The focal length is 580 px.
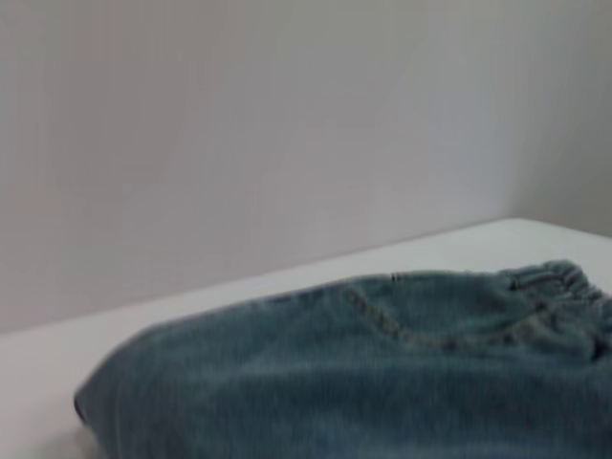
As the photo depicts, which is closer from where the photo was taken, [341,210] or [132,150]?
[132,150]

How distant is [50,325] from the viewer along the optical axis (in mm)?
399

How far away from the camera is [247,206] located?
0.455 m

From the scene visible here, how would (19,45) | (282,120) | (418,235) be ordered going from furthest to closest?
(418,235) > (282,120) > (19,45)

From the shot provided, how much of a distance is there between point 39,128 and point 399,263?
0.320m

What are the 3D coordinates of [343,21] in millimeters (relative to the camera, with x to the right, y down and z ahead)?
(35, -166, 460)

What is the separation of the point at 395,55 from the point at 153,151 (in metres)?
0.234

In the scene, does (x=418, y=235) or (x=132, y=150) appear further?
(x=418, y=235)

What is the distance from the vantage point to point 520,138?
2.240ft

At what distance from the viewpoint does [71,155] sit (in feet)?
1.227

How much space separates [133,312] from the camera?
42.2 centimetres

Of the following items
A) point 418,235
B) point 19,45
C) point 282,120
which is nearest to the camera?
point 19,45

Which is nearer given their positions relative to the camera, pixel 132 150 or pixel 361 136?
pixel 132 150

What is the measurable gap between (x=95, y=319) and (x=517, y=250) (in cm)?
40.2

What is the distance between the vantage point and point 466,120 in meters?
0.603

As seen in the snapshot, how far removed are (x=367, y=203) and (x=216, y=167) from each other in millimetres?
167

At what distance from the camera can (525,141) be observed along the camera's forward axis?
2.269 ft

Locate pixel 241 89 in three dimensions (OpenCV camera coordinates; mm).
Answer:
(-41, -103, 418)

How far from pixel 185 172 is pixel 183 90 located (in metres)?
0.058

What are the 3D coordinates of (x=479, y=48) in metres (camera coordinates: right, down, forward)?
(0.179, -0.184, 0.584)

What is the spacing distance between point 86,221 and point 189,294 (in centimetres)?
10.2

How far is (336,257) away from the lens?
534 millimetres

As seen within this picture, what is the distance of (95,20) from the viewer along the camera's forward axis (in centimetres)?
34.6
